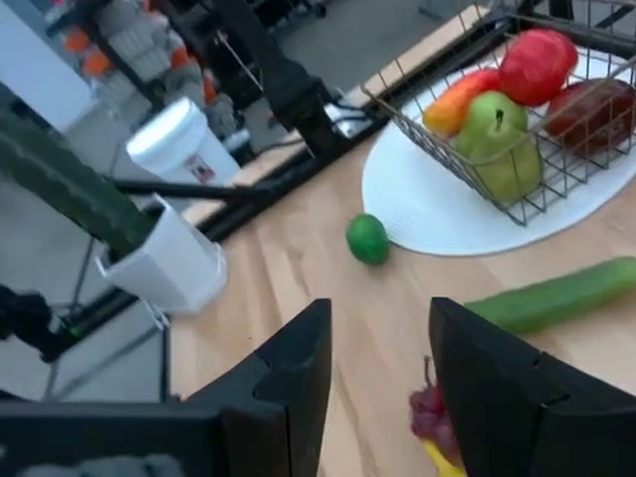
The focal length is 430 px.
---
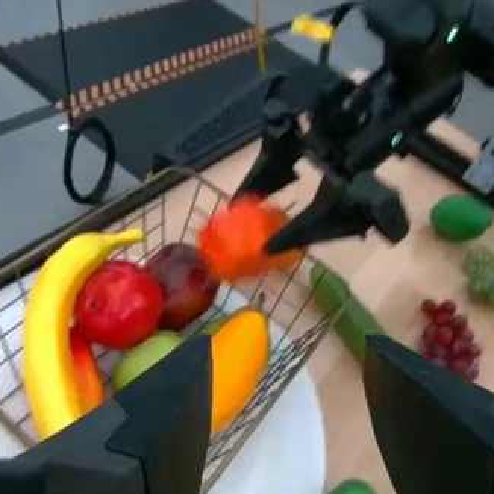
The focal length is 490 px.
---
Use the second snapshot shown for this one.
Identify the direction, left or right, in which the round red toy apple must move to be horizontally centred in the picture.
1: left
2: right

2

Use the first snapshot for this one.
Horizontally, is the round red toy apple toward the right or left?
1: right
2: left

1

